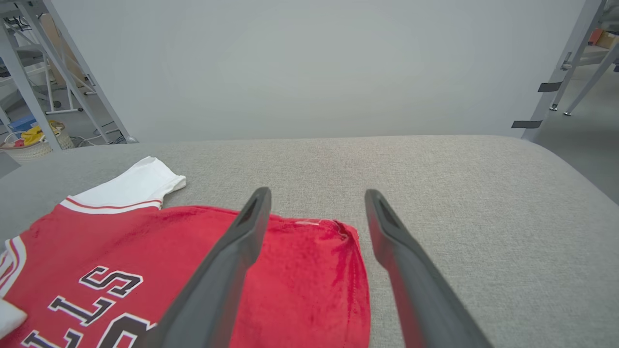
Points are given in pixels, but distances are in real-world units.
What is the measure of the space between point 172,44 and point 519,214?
75.6 cm

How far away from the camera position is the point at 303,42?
1.748 ft

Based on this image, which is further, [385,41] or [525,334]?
[385,41]

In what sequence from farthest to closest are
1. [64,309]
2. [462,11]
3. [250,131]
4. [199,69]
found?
[250,131], [199,69], [462,11], [64,309]

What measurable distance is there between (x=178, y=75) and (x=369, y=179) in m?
0.598

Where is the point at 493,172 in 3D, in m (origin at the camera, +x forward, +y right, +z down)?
(0.325, 0.257, 0.000)

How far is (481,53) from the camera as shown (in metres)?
0.492

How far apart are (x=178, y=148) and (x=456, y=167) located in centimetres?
48.1

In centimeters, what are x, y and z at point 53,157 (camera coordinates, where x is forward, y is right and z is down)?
(49.6, -55.7, -3.4)

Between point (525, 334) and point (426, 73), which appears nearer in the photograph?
point (525, 334)

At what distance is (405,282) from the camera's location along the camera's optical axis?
68mm

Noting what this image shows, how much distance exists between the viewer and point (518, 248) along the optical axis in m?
0.231

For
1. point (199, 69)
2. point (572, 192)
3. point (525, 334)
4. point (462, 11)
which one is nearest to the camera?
point (525, 334)

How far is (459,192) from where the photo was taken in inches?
11.70

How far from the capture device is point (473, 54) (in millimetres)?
495

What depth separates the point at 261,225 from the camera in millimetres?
90

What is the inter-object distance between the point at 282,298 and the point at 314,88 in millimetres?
508

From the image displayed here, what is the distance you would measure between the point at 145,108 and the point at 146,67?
5.60 inches

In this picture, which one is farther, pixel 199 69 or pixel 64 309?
pixel 199 69

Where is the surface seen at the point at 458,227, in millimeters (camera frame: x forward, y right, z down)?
(254, 161, 59)

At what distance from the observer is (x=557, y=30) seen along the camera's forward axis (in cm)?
43.9

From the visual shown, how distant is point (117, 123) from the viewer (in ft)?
2.589

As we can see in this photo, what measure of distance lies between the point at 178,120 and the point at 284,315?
0.718m
